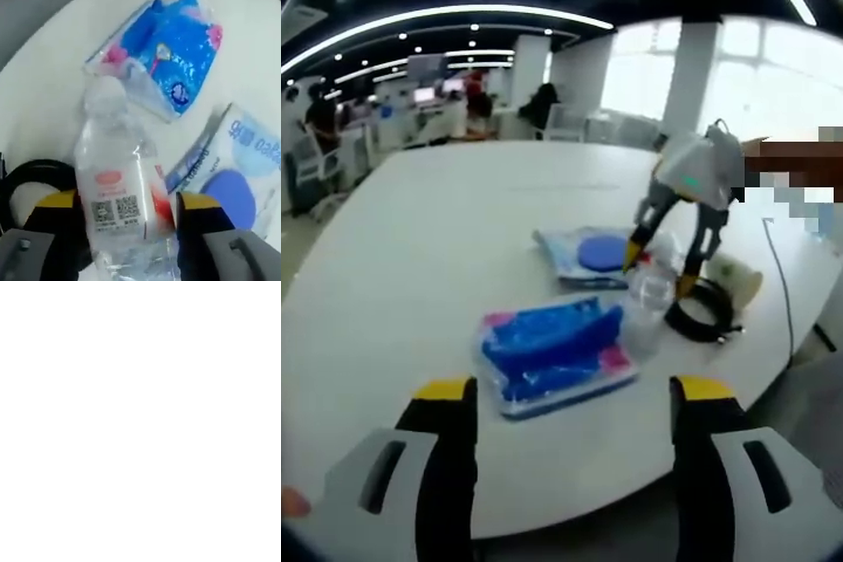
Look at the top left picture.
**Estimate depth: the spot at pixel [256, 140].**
5.5 in

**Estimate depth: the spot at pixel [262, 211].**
5.4 in

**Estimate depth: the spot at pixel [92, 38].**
6.5 in

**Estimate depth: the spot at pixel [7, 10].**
5.4 in

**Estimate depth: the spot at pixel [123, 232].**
3.2 in

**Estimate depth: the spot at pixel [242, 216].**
5.3 in

